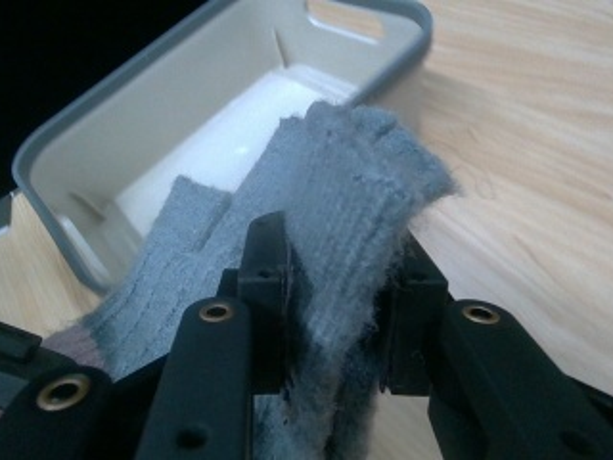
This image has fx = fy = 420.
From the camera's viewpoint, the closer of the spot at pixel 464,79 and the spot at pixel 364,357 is the spot at pixel 364,357.
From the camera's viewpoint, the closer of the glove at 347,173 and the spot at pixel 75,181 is the glove at 347,173.
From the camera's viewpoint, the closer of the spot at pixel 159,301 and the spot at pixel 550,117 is the spot at pixel 159,301.
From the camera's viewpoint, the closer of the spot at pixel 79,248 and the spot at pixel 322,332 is the spot at pixel 322,332.
